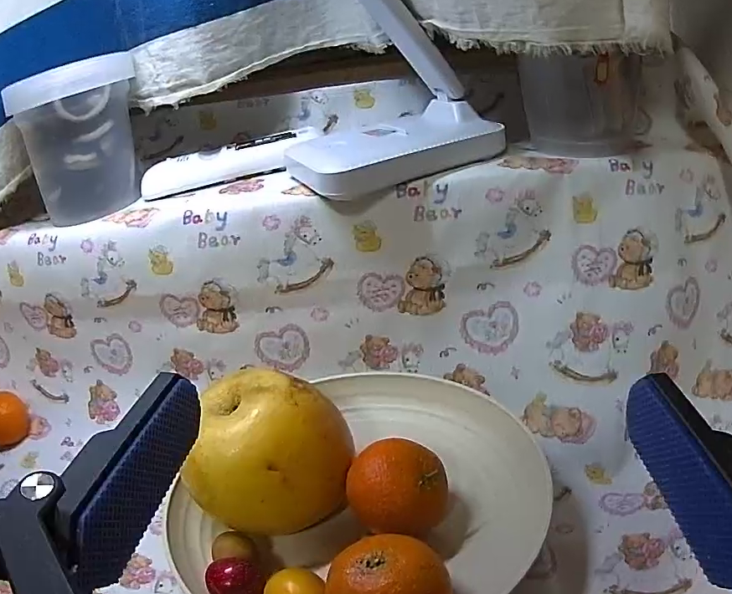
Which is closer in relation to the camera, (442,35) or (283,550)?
(283,550)

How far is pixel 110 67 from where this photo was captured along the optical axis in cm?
28.5

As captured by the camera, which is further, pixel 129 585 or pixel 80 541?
pixel 129 585

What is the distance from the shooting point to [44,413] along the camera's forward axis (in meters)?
0.35

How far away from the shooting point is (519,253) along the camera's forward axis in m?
0.30

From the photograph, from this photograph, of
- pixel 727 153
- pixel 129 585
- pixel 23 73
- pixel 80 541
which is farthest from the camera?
pixel 23 73

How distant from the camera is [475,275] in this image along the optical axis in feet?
1.00

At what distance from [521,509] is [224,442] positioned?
142 mm

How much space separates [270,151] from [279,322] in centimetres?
11.6

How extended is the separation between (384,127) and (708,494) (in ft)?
0.96

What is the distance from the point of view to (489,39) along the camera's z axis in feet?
0.78

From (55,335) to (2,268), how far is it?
6.5 cm

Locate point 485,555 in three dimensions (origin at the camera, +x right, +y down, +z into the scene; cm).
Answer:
(5.2, 12.3, 21.5)

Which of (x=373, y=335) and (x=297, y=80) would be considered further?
(x=297, y=80)

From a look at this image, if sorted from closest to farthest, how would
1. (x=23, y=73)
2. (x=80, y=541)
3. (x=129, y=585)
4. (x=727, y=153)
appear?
(x=80, y=541)
(x=129, y=585)
(x=727, y=153)
(x=23, y=73)

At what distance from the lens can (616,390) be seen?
28.3 centimetres

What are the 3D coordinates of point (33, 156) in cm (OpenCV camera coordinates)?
(-23.6, -8.8, 29.7)

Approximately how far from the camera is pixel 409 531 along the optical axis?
0.22m

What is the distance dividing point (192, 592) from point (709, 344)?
0.34m

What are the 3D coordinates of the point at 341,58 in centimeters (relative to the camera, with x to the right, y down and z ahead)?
(-2.2, -18.6, 37.3)

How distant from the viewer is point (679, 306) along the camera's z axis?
281mm

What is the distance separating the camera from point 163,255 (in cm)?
30.6

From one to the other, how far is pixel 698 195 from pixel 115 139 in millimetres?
393
